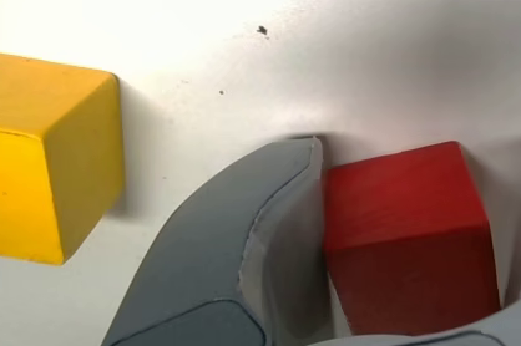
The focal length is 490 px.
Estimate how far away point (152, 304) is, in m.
0.08
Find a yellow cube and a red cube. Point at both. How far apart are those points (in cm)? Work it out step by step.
Yellow cube: pixel (15, 152), depth ≈ 10.9 cm
Red cube: pixel (409, 233), depth ≈ 11.3 cm
Gap across the image ≈ 9.1 cm
Depth gap = 11.3 - 10.9 = 0.4 cm
Straight-line distance = √(gap across the image² + depth gap²) = √(9.1² + 0.4²) = 9.1 cm
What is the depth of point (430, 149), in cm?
14.0
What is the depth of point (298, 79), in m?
0.14
